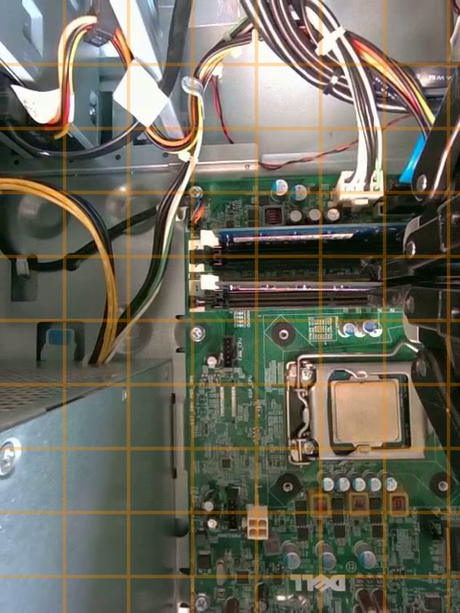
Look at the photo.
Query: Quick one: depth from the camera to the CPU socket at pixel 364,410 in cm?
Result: Roughly 18.1 centimetres from the viewpoint.
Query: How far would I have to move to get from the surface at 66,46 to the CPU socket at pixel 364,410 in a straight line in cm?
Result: I'd say 19.1 centimetres.
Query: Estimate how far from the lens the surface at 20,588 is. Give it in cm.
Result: It's roughly 6.8 centimetres from the lens.
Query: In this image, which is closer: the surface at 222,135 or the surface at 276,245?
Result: The surface at 276,245, I think.
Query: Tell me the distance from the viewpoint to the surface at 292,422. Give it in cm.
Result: Close to 18.7 centimetres.
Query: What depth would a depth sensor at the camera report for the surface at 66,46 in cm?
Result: Close to 12.9 centimetres.
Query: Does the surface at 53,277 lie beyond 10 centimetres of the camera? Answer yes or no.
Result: yes
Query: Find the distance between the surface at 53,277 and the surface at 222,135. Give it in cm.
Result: Just about 12.3 centimetres.
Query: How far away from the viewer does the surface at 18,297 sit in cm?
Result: It's 20.9 centimetres away.
